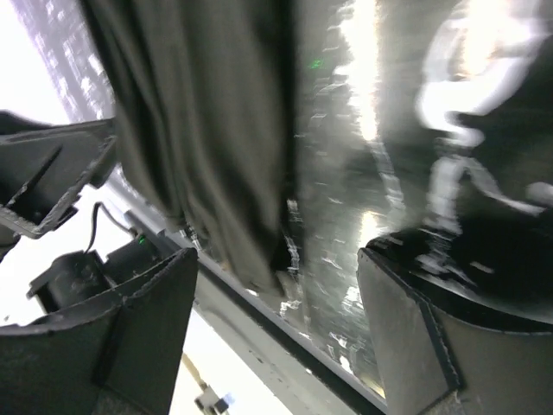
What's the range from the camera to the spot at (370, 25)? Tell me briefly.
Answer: 3.9 inches, roughly.
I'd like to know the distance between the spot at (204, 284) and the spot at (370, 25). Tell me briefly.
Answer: That's roughly 13.4 inches.
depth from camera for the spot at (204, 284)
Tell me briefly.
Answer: Roughly 15.3 inches from the viewpoint.
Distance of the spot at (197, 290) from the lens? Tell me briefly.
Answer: Roughly 16.8 inches.
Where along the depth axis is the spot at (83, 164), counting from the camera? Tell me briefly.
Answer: That's 8.7 inches.
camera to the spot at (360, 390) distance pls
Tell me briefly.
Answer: Its depth is about 8.8 inches.
